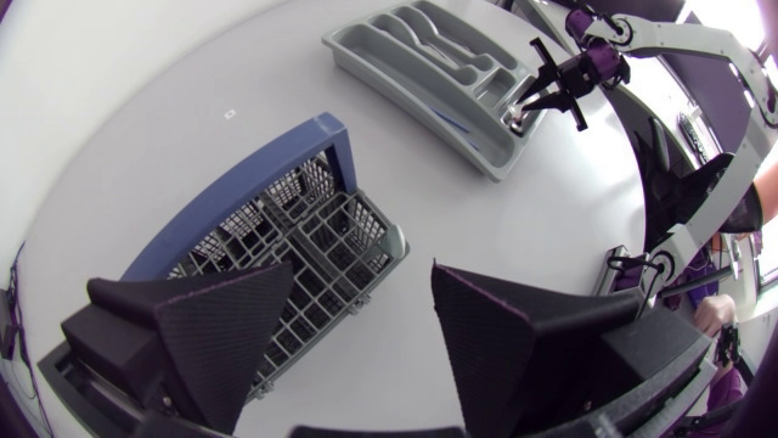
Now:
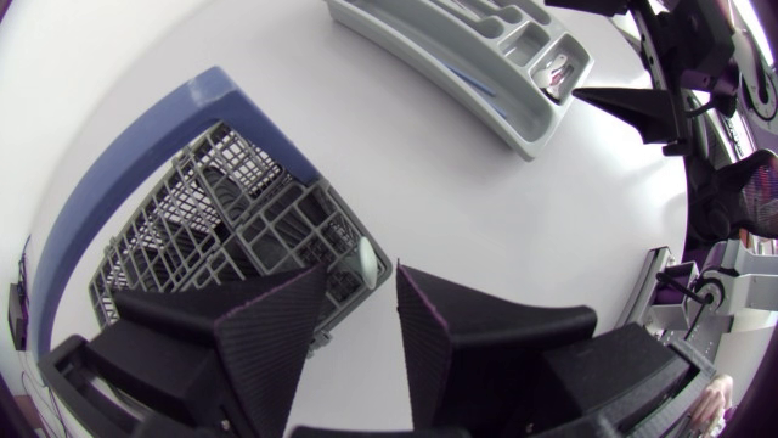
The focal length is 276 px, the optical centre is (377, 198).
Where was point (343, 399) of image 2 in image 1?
[357, 383]
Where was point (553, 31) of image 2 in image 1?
[519, 74]
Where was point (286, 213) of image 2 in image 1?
[335, 213]
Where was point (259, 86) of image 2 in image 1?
[273, 119]
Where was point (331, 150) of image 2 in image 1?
hidden
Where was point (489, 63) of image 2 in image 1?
[464, 106]
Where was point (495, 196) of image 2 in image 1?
[471, 211]
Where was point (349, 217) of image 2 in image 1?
[381, 216]
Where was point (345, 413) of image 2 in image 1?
[360, 396]
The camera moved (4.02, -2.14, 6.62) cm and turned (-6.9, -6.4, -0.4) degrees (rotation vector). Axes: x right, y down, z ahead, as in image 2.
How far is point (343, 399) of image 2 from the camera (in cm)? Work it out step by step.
In image 1: (357, 383)
Lens distortion: too large to triangulate
Depth by eye ≈ 21.5 cm
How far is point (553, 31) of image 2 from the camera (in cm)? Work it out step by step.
In image 1: (519, 74)
Lens distortion: too large to triangulate
Depth by eye ≈ 30.1 cm
